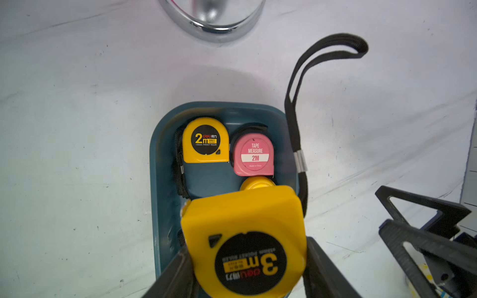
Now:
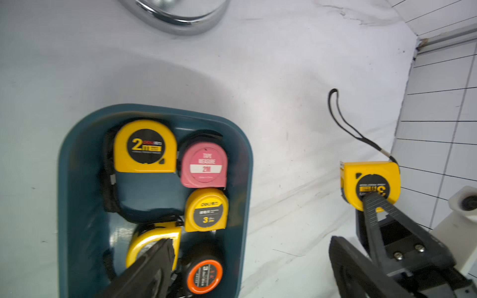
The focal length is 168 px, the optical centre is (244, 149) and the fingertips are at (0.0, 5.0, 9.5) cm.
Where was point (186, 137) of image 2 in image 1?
[236, 131]
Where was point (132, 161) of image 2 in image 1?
[196, 153]
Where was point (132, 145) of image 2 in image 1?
[195, 139]
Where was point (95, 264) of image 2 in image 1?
[173, 241]
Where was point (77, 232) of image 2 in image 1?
[162, 213]
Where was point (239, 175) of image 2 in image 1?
[286, 163]
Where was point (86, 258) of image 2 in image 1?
[168, 233]
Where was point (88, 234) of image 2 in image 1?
[168, 214]
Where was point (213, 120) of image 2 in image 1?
[259, 108]
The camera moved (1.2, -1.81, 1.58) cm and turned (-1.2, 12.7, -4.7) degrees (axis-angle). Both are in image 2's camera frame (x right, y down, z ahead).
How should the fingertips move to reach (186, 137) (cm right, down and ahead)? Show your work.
Match in image 1: (236, 131)
Lens distortion: small
Without the rotation = (236, 131) rotated by (1.2, -12.7, 4.7) degrees = (199, 125)
Shift in x = 199 − 186 = 13 px
Pixels from centre = 199 − 244 = -45 px
Depth = (focal length × move right − pixels from centre × move ahead) ÷ shift = (168 × 1.2 − (-45) × 1.58) ÷ 13 = (201.6 − (-71.1)) ÷ 13 = 272.7 ÷ 13 = 21.0 cm
Right of the camera = (x − centre x) × depth ÷ focal length = (186 − 244) × 21.0 ÷ 168 = -7.2 cm
Down from the camera = (y − centre y) × depth ÷ focal length = (137 − 149) × 21.0 ÷ 168 = -1.5 cm
From the fingertips = (right, down, depth) − fingertips = (-7.2, -1.5, 21.0) − (0.0, 5.0, 9.5) = (-7.2, -6.5, 11.5) cm
Would closing now pinch that exact spot? no
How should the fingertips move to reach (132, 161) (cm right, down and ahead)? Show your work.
Match in image 1: (196, 153)
Lens distortion: small
Without the rotation = (196, 153) rotated by (1.2, -12.7, 4.7) degrees = (152, 144)
Shift in x = 152 − 132 = 20 px
Pixels from centre = 152 − 244 = -92 px
Depth = (focal length × move right − pixels from centre × move ahead) ÷ shift = (168 × 1.2 − (-92) × 1.58) ÷ 20 = (201.6 − (-145.36)) ÷ 20 = 346.96 ÷ 20 = 17.3 cm
Right of the camera = (x − centre x) × depth ÷ focal length = (132 − 244) × 17.3 ÷ 168 = -11.5 cm
Down from the camera = (y − centre y) × depth ÷ focal length = (161 − 149) × 17.3 ÷ 168 = 1.2 cm
From the fingertips = (right, down, depth) − fingertips = (-11.5, 1.2, 17.3) − (0.0, 5.0, 9.5) = (-11.5, -3.8, 7.8) cm
Would closing now pinch that exact spot? no
